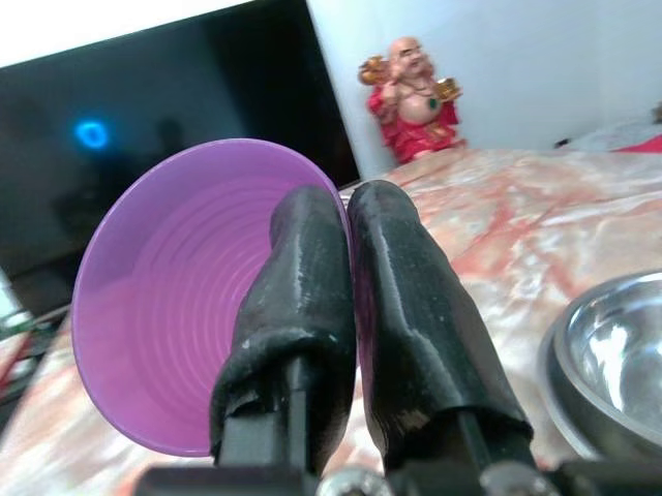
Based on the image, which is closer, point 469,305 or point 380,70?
point 469,305

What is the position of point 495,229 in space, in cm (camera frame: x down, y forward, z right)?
(-1.6, 53.5, 22.4)

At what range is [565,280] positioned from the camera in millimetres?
389

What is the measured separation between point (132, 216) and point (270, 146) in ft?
0.140

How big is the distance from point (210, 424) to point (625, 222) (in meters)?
0.520

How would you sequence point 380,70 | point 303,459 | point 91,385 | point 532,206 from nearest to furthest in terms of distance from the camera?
point 303,459 → point 91,385 → point 532,206 → point 380,70

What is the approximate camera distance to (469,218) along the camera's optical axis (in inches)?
23.54

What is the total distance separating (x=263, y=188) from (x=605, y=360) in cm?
25.1

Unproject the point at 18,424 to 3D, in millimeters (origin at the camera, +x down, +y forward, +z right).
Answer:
(215, 485, -359)

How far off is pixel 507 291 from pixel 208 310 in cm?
35.0

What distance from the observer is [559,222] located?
49.7 cm

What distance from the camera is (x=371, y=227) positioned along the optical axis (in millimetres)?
77

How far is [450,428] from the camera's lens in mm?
63

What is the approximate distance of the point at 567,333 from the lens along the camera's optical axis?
254 millimetres

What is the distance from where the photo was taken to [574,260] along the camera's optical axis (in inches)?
16.30

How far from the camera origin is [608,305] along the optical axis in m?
0.274

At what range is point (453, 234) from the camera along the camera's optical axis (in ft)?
1.851

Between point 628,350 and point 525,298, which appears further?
point 525,298

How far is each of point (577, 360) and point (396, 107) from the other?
1209mm

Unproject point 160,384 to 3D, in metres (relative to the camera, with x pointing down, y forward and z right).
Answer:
(0.038, 0.109, -0.043)

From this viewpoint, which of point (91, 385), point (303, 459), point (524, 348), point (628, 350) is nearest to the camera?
point (303, 459)

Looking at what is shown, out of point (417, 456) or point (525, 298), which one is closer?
point (417, 456)

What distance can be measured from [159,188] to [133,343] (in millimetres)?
43
